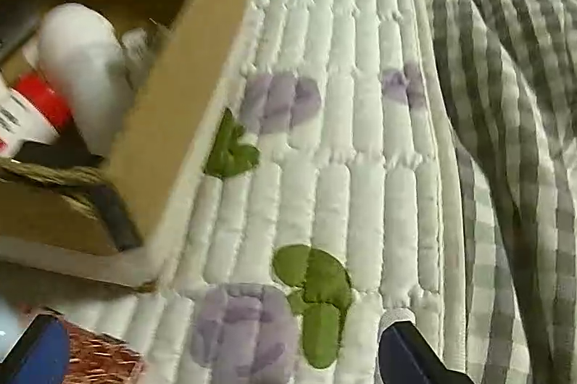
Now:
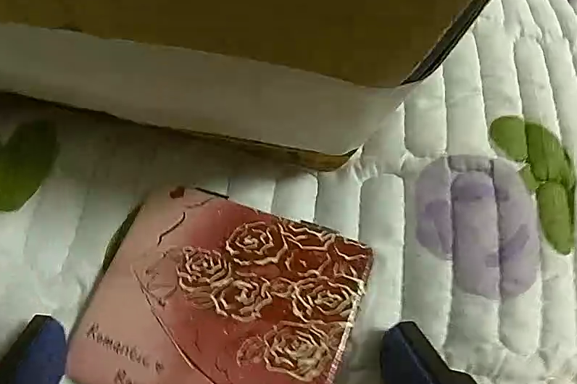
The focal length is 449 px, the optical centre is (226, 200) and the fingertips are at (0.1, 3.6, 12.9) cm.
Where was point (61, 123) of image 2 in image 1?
out of view
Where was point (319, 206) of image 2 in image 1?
[133, 320]
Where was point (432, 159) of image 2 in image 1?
[216, 286]
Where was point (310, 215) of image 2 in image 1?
[122, 327]
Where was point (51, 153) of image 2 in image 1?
out of view
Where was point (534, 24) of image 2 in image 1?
[350, 147]
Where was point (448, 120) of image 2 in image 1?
[239, 251]
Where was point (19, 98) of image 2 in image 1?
out of view
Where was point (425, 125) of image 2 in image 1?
[218, 256]
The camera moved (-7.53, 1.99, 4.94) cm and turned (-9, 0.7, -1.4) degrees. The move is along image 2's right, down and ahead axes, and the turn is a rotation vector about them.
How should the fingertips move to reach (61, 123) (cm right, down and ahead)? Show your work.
In image 1: out of view, so can't triangulate
Depth ≈ 14.6 cm
Right of the camera ≈ -5.7 cm
Down from the camera ≈ -2.7 cm
Offset = (right, down, depth) - fingertips = (-5.7, -2.7, 14.6) - (0.1, 3.6, 12.9) = (-5.8, -6.3, 1.7) cm
If I closed now, would that point be between the fingertips? no
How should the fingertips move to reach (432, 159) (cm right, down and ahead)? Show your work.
In image 1: (216, 286)
Lens distortion: too large to triangulate
Depth ≈ 13.6 cm
Right of the camera ≈ 6.8 cm
Down from the camera ≈ -1.4 cm
Offset = (right, down, depth) - fingertips = (6.8, -1.4, 13.6) - (0.1, 3.6, 12.9) = (6.7, -5.0, 0.7) cm
If I closed now, would that point be between the fingertips? no
